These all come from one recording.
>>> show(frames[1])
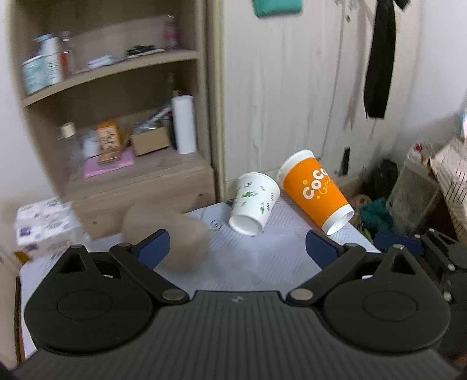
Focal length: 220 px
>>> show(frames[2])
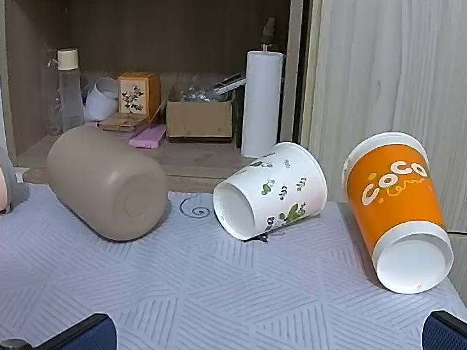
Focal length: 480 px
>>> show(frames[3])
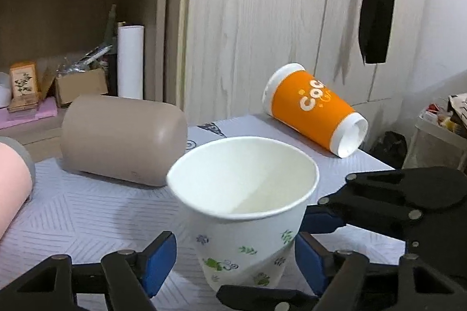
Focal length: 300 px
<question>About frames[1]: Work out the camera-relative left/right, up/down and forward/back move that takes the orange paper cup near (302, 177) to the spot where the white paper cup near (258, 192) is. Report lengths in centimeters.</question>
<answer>Left 7.5 centimetres, down 2.2 centimetres and back 2.1 centimetres</answer>
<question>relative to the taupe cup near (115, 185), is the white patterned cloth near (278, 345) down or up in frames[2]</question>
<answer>Down</answer>
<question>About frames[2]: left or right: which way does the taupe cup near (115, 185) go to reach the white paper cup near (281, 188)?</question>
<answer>Right</answer>
